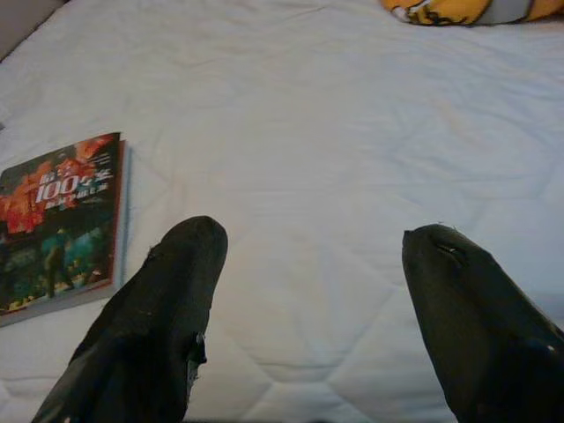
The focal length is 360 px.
1. How far is the book at pixel (60, 220) beyond the spot at (501, 211) as seen from the camera?
About 49 millimeters.
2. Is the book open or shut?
The book is shut.
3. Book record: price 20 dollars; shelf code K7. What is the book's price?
20 dollars
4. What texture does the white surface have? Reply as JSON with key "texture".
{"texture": "quilted"}
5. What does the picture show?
Two dark gripper fingers reach over a white quilted surface with a colourful book on the left and part of an orange patterned item at the top right.
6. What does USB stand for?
Universal Serial Bus
7. How far away from the viewer does the spot at (373, 112) sit?
About 404 millimeters.
